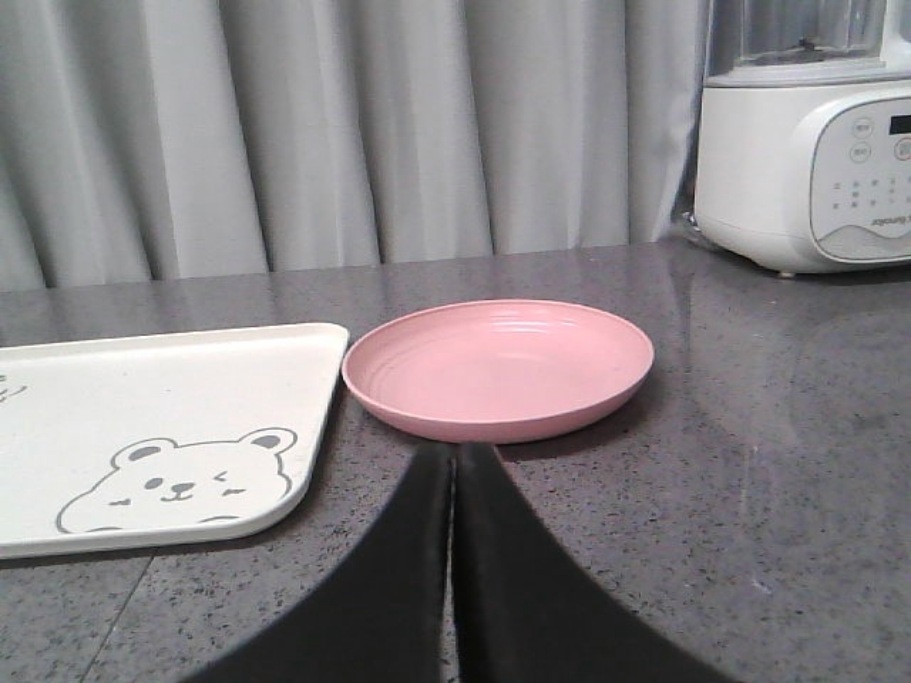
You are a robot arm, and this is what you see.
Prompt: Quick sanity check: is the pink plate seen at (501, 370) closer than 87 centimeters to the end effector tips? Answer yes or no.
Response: Yes.

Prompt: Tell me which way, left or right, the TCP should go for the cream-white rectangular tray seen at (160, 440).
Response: left

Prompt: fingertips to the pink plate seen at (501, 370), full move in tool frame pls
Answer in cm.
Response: 3.6 to the right, 13.5 down, 33.4 forward

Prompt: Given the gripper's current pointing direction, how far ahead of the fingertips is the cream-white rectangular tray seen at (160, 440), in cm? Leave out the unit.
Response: 27.1

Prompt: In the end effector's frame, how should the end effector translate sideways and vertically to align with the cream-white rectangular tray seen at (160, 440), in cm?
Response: 17.3 to the left, 15.0 down

